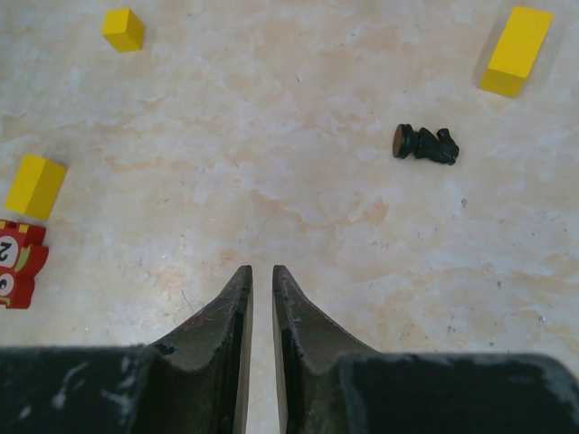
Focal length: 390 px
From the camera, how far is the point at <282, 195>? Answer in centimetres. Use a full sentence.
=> From the viewpoint of this photo, the point at <282, 195> is 29.4 centimetres away.
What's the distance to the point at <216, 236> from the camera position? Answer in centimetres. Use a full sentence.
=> Relative to the camera, the point at <216, 236> sits at a depth of 29.6 centimetres.
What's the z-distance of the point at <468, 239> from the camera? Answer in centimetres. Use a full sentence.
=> The distance between the lens and the point at <468, 239> is 26.0 centimetres.
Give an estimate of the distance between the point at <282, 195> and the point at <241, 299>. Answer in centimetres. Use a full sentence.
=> The vector from the point at <282, 195> to the point at <241, 299> has a length of 19.1 centimetres.
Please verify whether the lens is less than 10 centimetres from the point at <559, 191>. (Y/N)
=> N
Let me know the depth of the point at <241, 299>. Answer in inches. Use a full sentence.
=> Relative to the camera, the point at <241, 299> sits at a depth of 4.2 inches.
